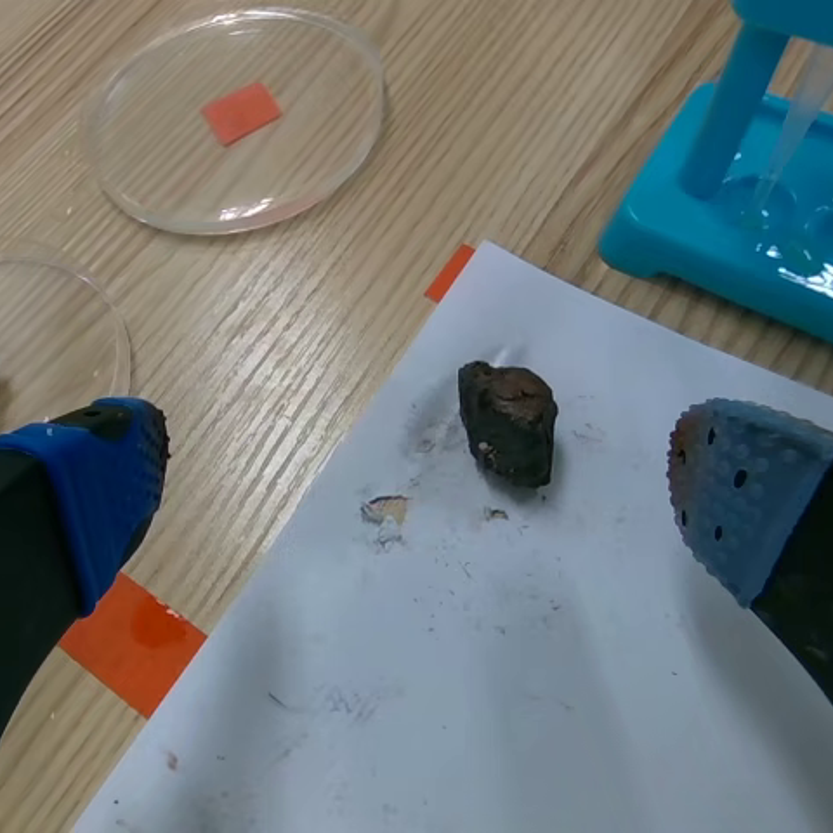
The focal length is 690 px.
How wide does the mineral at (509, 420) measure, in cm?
1.9
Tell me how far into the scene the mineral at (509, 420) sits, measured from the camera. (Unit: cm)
13.3
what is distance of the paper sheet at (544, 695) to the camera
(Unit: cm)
13.0
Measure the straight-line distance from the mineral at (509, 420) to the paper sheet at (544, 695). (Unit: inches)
2.1
